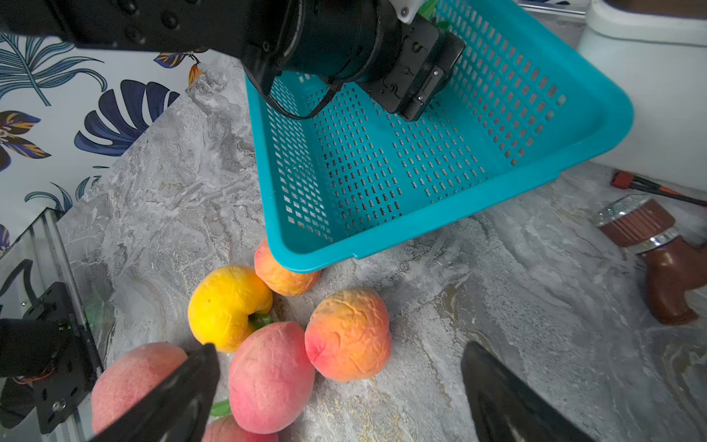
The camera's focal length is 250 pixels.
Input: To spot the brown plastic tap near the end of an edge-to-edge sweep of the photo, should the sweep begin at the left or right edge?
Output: left
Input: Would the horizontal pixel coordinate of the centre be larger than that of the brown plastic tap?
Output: no
